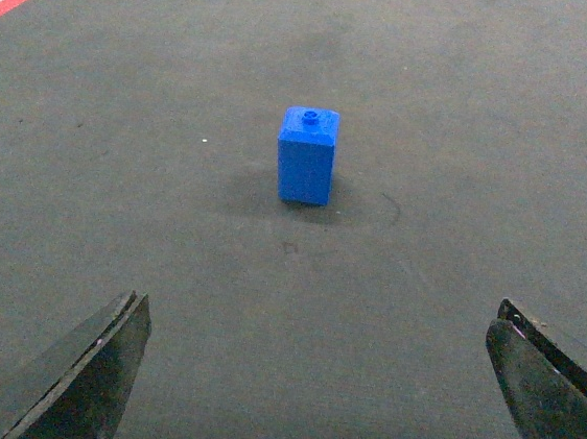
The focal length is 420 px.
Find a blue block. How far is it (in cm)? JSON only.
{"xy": [308, 136], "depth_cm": 33.0}
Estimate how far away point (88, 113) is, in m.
0.48
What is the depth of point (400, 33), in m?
0.65
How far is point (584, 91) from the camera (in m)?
0.53
